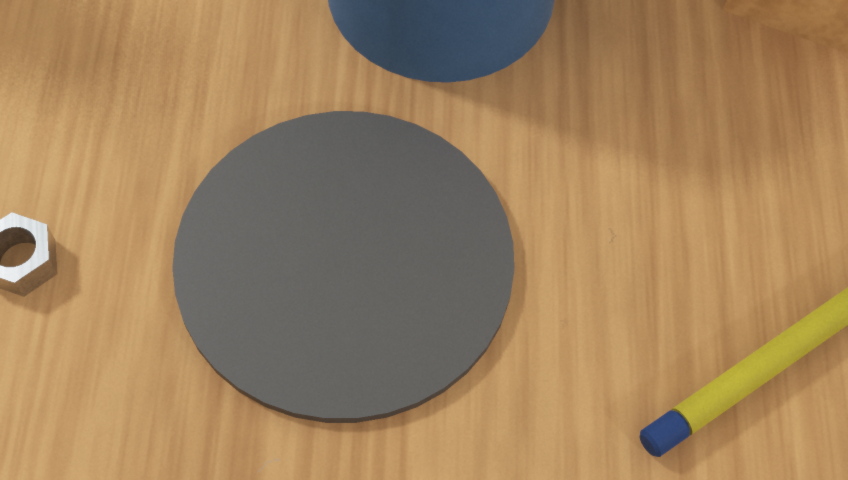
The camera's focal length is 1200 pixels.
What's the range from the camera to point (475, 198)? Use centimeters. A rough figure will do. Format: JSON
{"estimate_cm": 36}
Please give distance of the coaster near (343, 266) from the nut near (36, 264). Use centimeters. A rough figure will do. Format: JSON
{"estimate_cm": 9}
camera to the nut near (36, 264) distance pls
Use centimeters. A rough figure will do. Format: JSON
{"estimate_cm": 34}
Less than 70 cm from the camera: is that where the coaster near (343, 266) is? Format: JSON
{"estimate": true}
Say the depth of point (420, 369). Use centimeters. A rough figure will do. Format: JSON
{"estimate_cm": 33}
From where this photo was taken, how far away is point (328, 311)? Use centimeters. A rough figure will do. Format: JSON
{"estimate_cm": 34}
